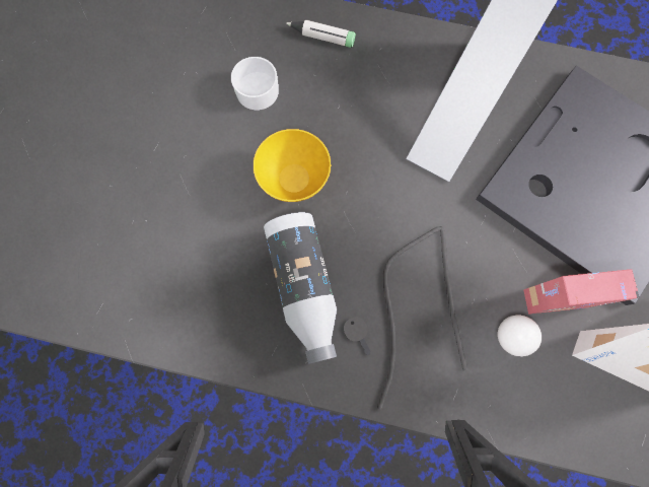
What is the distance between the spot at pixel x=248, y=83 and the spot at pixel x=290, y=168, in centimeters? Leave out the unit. 13
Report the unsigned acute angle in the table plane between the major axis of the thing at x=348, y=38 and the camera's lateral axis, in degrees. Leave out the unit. 16
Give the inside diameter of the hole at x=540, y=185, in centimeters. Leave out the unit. 3
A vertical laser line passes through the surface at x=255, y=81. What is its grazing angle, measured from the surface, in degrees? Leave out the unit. 90
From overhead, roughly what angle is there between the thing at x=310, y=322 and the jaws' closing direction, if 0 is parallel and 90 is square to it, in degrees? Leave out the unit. 76
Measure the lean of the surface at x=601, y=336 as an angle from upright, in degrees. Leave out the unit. 0
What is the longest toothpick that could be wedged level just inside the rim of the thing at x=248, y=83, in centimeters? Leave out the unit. 5
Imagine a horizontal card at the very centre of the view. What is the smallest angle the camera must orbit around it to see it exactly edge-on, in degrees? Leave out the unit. 76
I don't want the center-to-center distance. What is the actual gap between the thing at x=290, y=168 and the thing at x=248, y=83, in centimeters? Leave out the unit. 6
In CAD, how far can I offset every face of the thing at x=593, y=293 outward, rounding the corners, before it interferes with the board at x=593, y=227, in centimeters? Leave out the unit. 1
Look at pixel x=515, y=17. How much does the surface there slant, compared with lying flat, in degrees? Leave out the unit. 37
